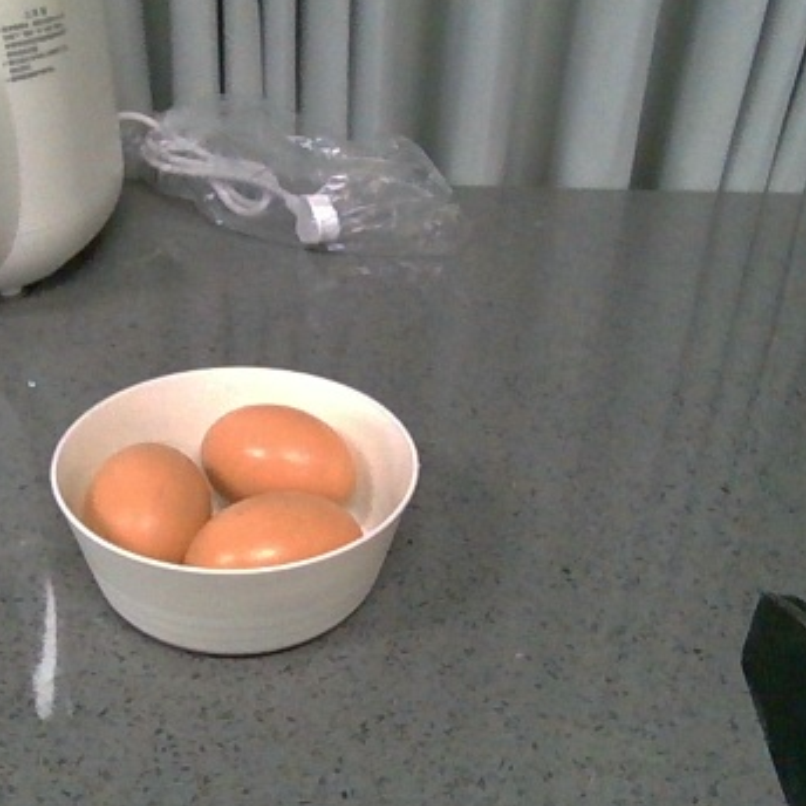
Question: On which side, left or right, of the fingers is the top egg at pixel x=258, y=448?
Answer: left

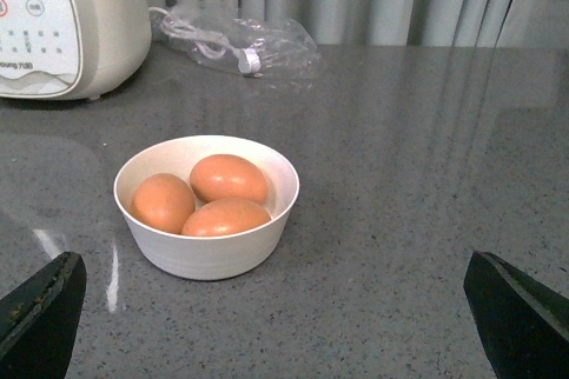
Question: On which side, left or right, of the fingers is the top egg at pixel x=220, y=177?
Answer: left

